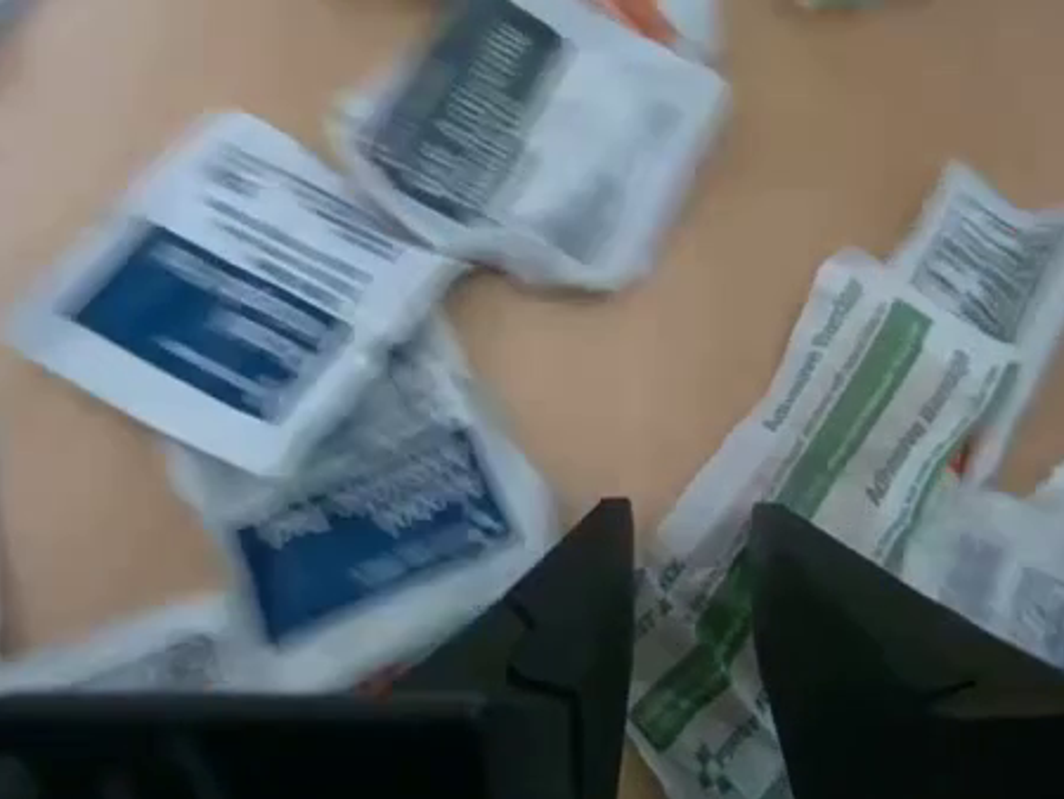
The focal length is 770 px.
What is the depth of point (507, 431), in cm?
11.3
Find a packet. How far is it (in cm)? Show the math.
Location: (223, 310)
Opposite edges: (140, 419), (330, 172)
Apparent size = sqrt((330 - 140)**2 + (419 - 172)**2) = 312 px
Actual size ~ 4.7 cm
Distance from the camera = focal length * actual size / apparent size = 770 * 4.7 / 312 = 11.6 cm
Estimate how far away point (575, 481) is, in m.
0.112
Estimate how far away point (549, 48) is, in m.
0.123
